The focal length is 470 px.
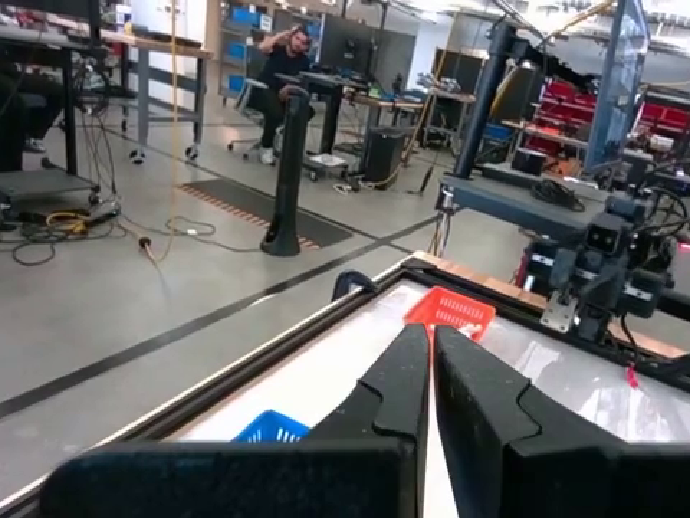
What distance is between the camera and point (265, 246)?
10.419 feet

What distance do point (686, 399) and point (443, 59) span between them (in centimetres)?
465.7

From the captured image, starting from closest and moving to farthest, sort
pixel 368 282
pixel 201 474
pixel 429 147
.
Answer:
pixel 201 474 → pixel 368 282 → pixel 429 147

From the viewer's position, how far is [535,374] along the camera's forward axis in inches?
27.73

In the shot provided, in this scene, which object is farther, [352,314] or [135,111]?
[135,111]

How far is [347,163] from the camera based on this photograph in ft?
17.37

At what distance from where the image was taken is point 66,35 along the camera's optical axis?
2.89 metres

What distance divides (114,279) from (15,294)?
0.41 meters

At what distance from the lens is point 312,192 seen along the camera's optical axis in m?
4.56

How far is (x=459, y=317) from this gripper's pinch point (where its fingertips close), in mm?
703

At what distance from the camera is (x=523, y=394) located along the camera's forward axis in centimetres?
6.9

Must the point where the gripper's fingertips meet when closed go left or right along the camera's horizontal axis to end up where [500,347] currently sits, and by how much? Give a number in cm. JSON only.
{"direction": "right", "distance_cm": 24.5}

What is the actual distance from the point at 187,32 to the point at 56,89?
1.85 m

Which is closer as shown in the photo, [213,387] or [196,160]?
[213,387]

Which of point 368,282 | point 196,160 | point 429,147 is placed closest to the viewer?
point 368,282

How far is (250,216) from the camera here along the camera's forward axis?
3639 millimetres

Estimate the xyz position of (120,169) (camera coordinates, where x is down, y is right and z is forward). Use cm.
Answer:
(-74.7, -185.7, 405.9)

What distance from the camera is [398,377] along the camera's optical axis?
0.08m

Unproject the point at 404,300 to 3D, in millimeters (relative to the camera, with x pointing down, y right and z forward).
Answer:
(77, 113, 865)

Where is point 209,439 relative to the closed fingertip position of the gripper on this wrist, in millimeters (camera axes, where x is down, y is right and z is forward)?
(170, -162, 393)

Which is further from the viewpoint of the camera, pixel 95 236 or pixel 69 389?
pixel 95 236

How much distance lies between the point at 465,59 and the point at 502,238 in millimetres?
1945

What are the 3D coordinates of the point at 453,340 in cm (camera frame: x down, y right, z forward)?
(1.7, 2.2, 9.4)

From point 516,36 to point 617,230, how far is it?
759 mm

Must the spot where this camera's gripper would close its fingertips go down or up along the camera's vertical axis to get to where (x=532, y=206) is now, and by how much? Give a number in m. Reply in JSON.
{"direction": "up", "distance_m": 0.156}

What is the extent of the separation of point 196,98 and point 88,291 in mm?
2716

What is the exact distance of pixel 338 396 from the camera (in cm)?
58.9
